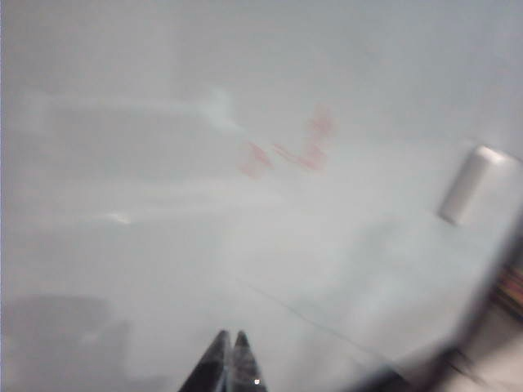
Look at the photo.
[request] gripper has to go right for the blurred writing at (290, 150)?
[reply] yes
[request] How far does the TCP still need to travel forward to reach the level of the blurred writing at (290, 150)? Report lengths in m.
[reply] 0.281 m or so.
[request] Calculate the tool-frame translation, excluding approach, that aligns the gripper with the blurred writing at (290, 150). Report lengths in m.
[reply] Move the gripper 0.029 m right and 0.059 m down.
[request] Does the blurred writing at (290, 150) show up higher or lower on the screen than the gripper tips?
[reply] In the picture, the blurred writing at (290, 150) appears higher than the gripper tips.
